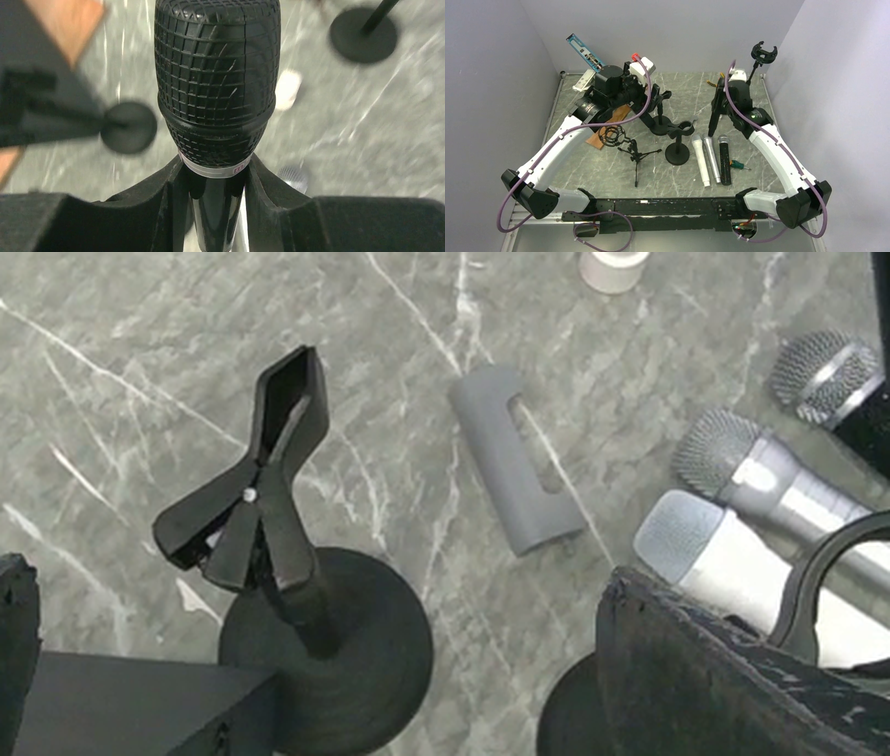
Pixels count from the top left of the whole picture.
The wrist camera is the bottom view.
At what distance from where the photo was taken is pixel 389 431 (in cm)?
53.9

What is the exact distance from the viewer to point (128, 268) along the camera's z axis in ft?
1.89

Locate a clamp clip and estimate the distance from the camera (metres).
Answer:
(258, 485), 0.282 metres

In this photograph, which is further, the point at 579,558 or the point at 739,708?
the point at 579,558

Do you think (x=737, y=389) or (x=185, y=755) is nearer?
(x=185, y=755)

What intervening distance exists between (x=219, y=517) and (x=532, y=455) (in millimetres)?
280

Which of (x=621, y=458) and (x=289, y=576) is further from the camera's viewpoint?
(x=621, y=458)

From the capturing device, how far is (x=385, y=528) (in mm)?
519

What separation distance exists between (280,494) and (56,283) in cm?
37.1

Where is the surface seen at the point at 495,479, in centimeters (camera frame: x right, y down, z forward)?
(2.6, -1.3, 51.5)

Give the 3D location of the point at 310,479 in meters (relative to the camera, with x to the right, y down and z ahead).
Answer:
(-0.076, -0.014, 0.527)

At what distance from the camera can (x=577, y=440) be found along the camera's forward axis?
0.54 m

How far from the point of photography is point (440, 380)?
0.55 meters

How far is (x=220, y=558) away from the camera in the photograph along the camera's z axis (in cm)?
28.1

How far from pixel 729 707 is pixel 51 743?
0.22 m

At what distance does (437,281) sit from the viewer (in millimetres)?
575

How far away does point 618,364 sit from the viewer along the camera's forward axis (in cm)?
55.7

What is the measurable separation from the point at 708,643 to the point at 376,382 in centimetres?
45.3
